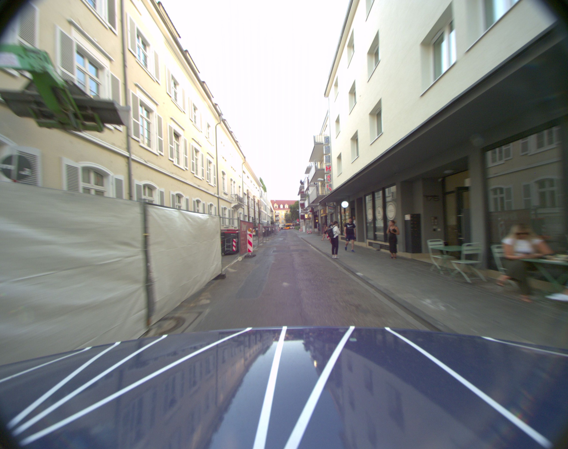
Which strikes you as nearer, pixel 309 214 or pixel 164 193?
pixel 164 193

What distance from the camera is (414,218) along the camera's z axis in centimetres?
772

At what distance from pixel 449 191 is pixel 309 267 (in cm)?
611

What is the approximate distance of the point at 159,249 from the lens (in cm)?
306

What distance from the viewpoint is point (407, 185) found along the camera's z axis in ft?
26.6

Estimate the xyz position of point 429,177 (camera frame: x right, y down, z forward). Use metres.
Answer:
(5.03, -1.69, 6.93)

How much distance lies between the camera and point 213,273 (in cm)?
543

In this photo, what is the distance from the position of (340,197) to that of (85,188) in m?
13.2

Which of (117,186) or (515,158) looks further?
(117,186)

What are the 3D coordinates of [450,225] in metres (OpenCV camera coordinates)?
(6.32, -0.06, 7.62)

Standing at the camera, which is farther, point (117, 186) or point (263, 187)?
point (263, 187)

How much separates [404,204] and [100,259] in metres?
9.16

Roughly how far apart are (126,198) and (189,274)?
284 inches

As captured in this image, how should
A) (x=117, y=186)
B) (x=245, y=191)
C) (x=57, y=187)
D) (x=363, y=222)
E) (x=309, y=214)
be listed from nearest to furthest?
(x=57, y=187), (x=117, y=186), (x=363, y=222), (x=245, y=191), (x=309, y=214)

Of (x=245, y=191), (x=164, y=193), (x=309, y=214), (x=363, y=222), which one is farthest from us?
(x=309, y=214)

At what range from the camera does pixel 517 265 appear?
369 cm

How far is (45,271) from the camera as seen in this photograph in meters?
1.65

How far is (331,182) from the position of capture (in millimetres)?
19287

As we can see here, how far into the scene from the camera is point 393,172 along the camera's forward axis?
7636 mm

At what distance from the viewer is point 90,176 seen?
7275mm

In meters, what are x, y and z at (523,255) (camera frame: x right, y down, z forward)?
(4.32, 0.51, 3.62)

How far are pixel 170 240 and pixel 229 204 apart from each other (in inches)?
852

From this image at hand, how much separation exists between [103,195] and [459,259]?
11.6 metres
